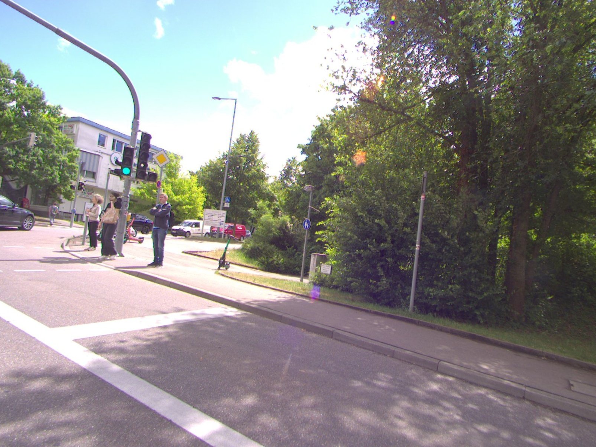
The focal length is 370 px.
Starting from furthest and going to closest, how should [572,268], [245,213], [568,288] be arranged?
[245,213], [572,268], [568,288]

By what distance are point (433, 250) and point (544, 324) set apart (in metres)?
3.21

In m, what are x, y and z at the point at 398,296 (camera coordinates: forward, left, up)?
(8.45, -2.35, -1.64)

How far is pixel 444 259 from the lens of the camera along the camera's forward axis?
8.16m

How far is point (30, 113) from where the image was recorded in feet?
113

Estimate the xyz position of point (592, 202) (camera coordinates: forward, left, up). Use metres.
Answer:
(9.17, -7.73, 0.53)

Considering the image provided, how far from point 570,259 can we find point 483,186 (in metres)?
4.54

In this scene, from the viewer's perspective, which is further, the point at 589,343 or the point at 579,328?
the point at 579,328

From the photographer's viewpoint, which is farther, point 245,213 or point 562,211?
point 245,213

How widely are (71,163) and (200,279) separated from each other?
3321 cm

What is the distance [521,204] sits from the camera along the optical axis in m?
8.13

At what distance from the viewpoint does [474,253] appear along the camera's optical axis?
316 inches

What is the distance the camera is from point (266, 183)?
30301 millimetres

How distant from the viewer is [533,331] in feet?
26.8

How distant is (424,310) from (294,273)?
1292cm

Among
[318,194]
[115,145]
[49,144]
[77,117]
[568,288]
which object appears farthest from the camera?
[115,145]

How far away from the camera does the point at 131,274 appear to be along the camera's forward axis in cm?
875

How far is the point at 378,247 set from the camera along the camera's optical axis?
8.79 meters

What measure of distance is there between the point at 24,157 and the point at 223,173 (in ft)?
53.2

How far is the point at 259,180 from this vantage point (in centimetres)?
2838

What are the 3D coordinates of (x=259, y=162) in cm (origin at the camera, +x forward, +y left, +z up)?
(2899, 298, 455)

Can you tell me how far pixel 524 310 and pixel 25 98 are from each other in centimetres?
3881

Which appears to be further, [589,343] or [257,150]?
[257,150]
